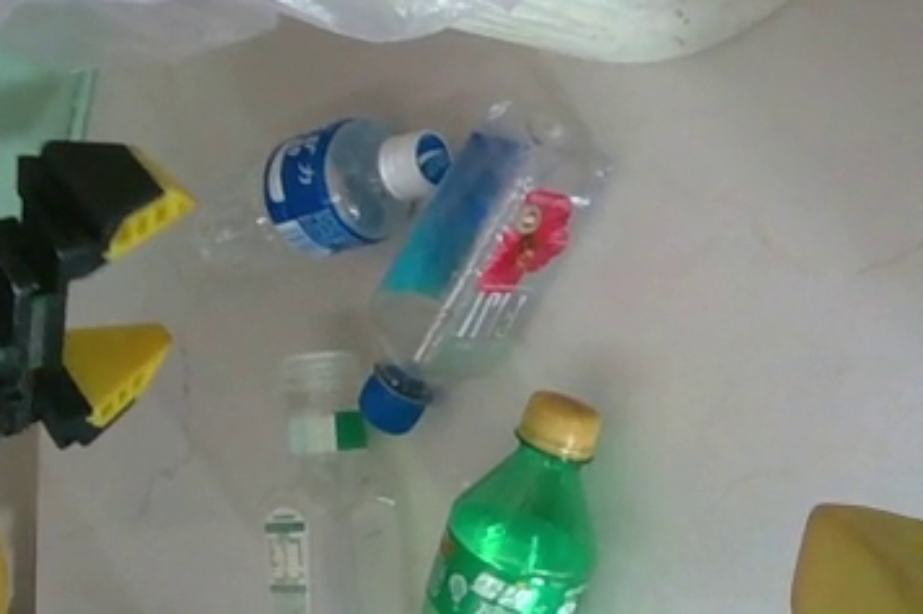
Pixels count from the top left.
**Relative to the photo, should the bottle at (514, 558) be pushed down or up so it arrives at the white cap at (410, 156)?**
up

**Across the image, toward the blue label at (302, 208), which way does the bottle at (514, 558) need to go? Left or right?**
left

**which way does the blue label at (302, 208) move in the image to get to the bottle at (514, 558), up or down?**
down

